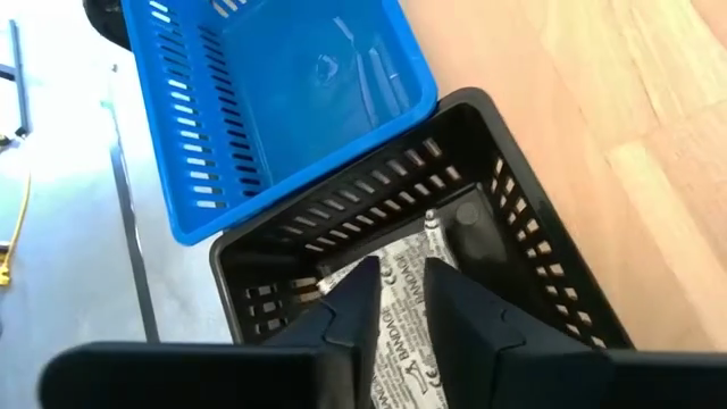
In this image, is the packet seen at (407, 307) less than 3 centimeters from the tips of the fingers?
Nope.

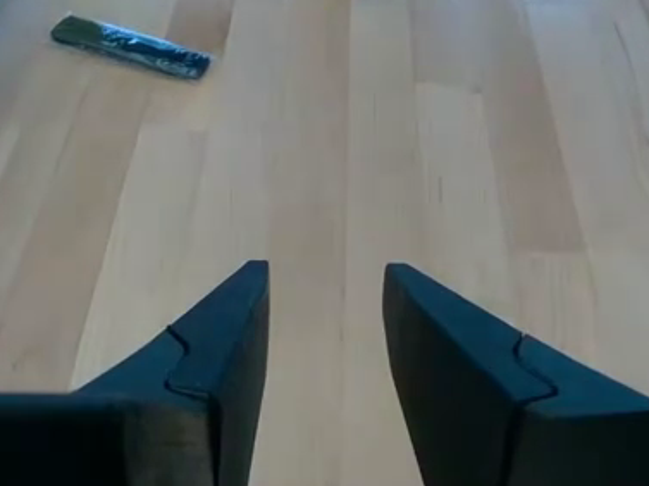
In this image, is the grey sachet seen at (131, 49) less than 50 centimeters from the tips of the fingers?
Yep.

